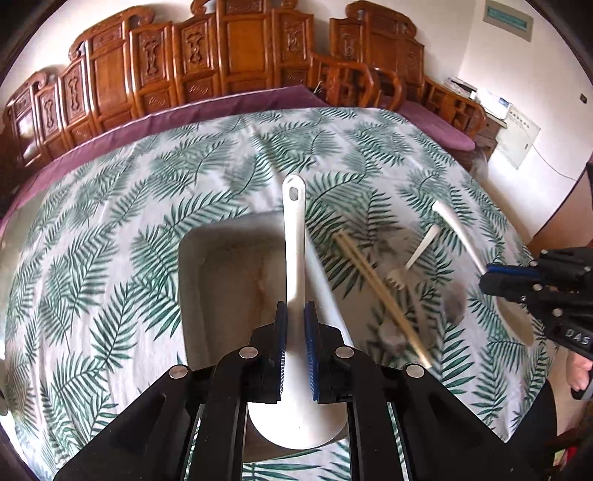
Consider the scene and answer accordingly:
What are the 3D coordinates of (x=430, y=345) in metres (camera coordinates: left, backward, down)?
(-0.147, -0.204, 0.103)

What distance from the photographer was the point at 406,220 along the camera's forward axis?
1.000ft

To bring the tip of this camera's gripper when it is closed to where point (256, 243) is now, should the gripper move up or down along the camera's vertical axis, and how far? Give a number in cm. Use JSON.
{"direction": "up", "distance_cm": 4.4}

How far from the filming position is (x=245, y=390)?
0.066m

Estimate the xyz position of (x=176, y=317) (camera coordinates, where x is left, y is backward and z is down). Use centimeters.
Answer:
(12.3, -20.5, 6.8)

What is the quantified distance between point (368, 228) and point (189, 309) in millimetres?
233

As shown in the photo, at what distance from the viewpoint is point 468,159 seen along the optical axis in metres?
0.910

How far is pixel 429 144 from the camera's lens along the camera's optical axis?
48.3 centimetres

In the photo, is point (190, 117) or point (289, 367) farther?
point (190, 117)

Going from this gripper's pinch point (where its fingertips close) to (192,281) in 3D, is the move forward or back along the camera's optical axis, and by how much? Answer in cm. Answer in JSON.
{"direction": "forward", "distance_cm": 7.0}

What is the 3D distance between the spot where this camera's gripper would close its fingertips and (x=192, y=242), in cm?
13.1

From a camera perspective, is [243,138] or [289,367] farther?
[243,138]

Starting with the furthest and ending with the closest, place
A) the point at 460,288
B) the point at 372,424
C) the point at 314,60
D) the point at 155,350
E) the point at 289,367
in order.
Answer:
the point at 314,60, the point at 460,288, the point at 155,350, the point at 289,367, the point at 372,424

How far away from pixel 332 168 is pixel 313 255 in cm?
21.7

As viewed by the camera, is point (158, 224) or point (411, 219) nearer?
point (158, 224)

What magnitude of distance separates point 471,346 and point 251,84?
1236 mm

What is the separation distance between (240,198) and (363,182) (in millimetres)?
195

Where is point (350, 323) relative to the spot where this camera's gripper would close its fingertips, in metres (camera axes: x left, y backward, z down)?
(-0.055, -0.086, 0.037)

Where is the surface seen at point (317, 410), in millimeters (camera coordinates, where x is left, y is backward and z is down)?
(-10, -91, 77)

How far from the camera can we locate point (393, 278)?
0.249 m

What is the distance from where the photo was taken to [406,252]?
10.71 inches

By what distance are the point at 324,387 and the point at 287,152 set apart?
1.254 feet

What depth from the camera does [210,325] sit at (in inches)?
7.87

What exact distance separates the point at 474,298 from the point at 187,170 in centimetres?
48.3

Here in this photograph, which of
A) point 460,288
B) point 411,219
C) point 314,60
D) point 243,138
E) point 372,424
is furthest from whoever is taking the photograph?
point 314,60

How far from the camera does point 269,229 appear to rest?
234mm

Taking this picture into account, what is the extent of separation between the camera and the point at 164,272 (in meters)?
0.231
